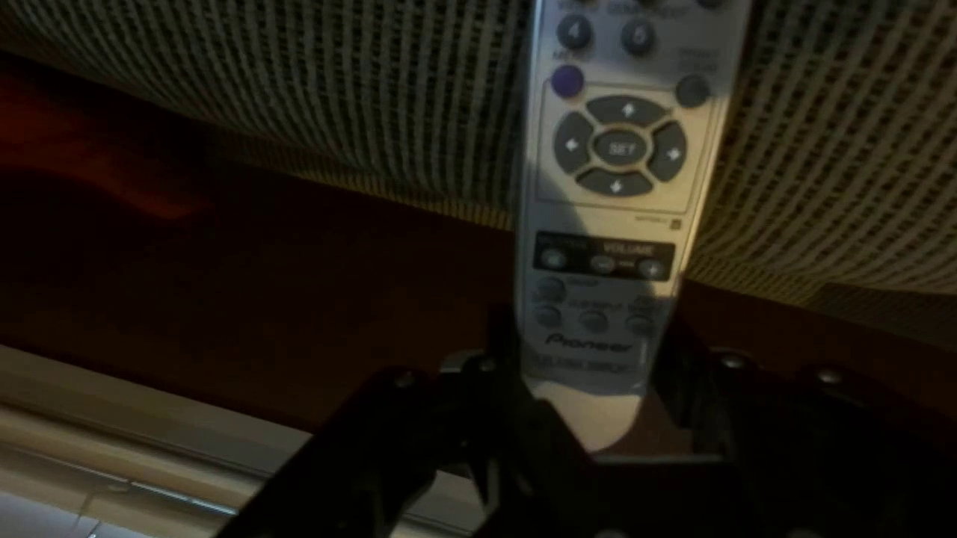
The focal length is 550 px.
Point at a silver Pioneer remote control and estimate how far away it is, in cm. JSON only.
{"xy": [632, 62], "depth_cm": 11.2}
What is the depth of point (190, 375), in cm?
40.9
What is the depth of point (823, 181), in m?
0.147
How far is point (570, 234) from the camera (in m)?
0.132
